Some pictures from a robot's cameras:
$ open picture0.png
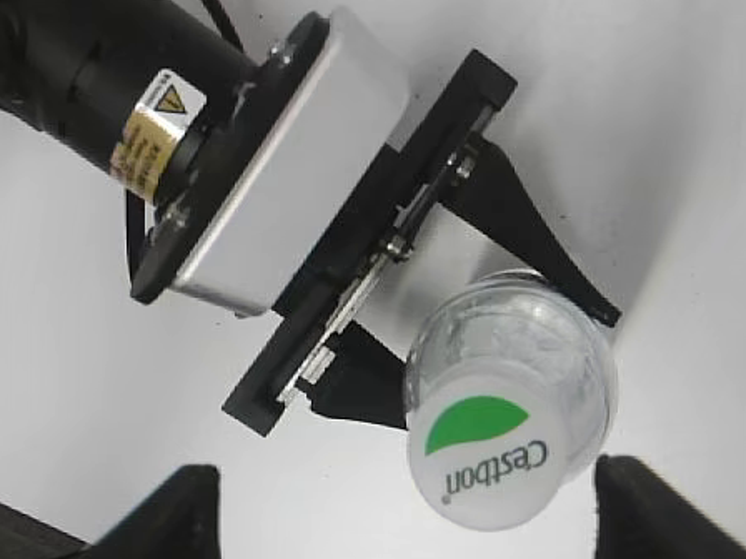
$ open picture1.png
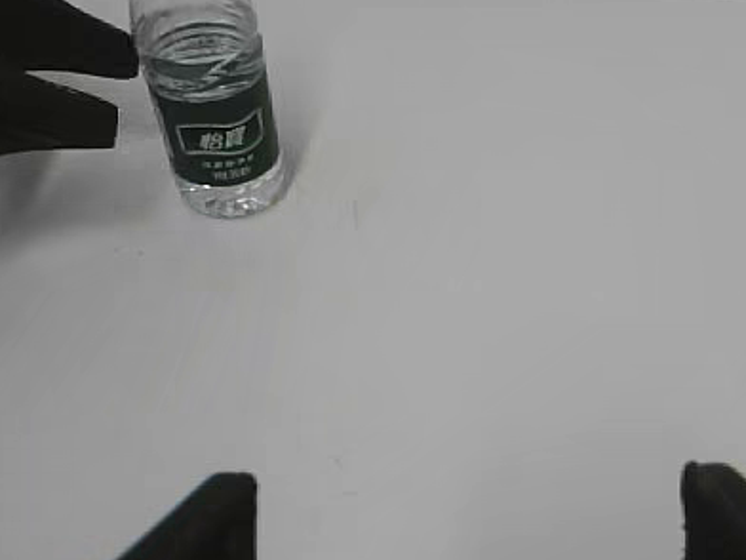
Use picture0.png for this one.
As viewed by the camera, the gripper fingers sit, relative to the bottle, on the left.
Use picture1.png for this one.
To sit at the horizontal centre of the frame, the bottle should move right.
